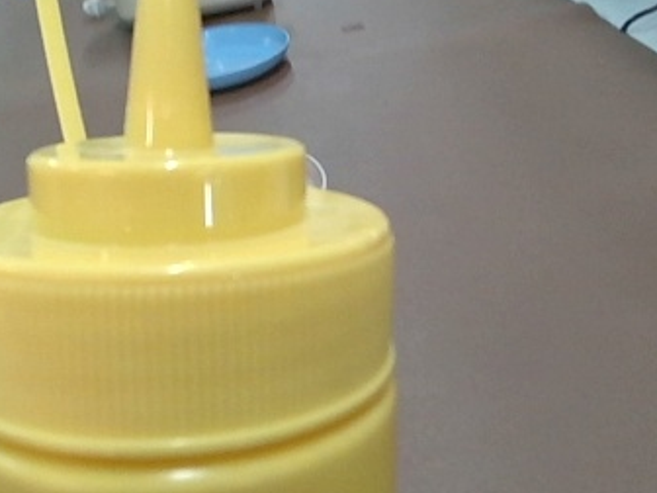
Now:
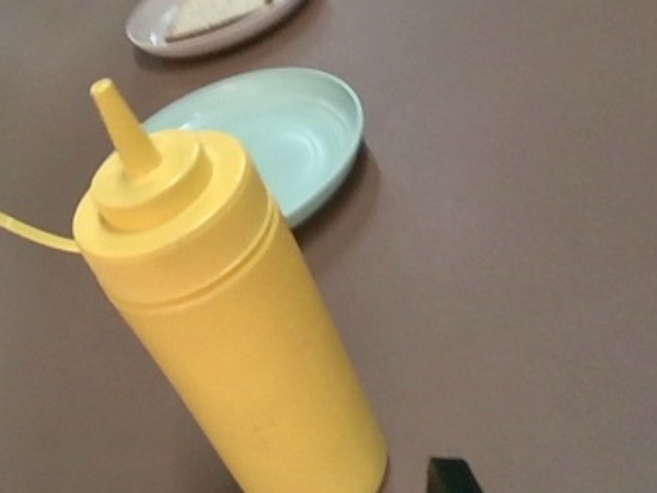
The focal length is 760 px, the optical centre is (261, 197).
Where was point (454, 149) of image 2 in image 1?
out of view
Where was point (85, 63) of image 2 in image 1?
hidden
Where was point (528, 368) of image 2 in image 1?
out of view
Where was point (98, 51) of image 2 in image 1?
hidden
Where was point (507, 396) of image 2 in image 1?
out of view
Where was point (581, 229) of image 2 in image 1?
out of view
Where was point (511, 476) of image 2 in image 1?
out of view
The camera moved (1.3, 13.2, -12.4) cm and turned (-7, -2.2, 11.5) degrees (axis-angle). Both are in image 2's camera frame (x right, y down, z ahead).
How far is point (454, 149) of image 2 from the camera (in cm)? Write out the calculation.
In image 1: out of view, so can't triangulate
Estimated depth ≈ 46.8 cm
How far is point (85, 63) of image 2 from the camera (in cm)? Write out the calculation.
In image 1: hidden, so can't triangulate
Estimated depth ≈ 79.8 cm
